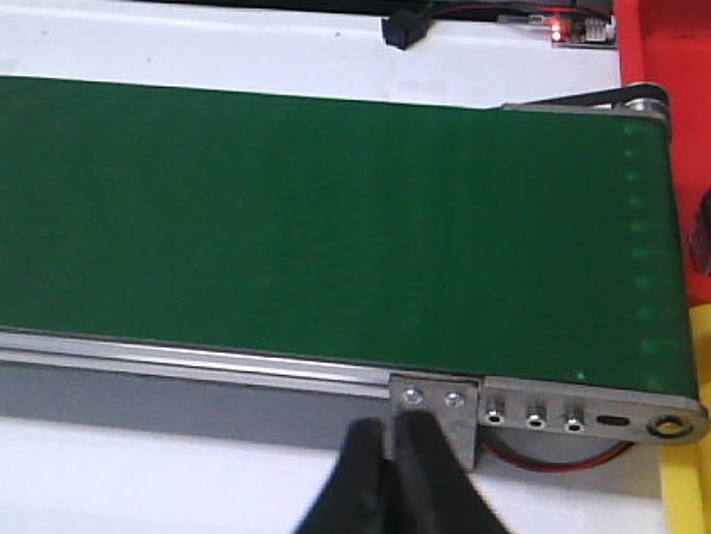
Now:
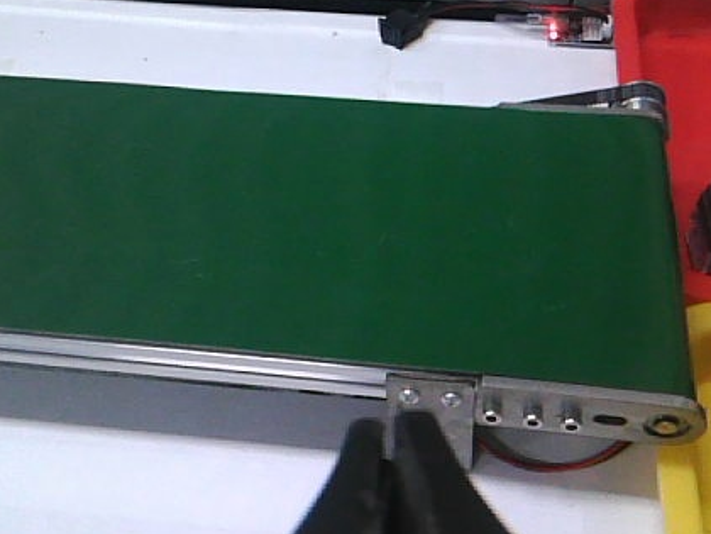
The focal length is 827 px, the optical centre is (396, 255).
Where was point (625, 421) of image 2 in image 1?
[628, 421]
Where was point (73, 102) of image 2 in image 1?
[77, 102]
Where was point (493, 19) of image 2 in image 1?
[495, 20]
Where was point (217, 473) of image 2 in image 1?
[220, 473]
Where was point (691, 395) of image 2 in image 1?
[694, 396]
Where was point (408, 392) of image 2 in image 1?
[411, 392]
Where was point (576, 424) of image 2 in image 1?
[579, 425]
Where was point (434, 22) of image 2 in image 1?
[436, 23]
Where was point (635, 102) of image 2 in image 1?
[638, 103]
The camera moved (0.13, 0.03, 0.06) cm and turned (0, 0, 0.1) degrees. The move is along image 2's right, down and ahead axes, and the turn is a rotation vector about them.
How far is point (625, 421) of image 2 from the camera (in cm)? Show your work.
In image 1: (628, 421)
Lens distortion: small
With the camera's turn undone = (628, 421) rotated by (0, 0, -0.1) degrees = (628, 421)
Shift in x = 628 − 625 = 3 px, too small to triangulate
Estimated depth ≈ 29.3 cm
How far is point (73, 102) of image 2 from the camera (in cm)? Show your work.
In image 1: (77, 102)
Lens distortion: small
With the camera's turn undone = (77, 102) rotated by (0, 0, -0.1) degrees = (77, 103)
Shift in x = 77 − 73 = 4 px, too small to triangulate
Estimated depth ≈ 39.7 cm
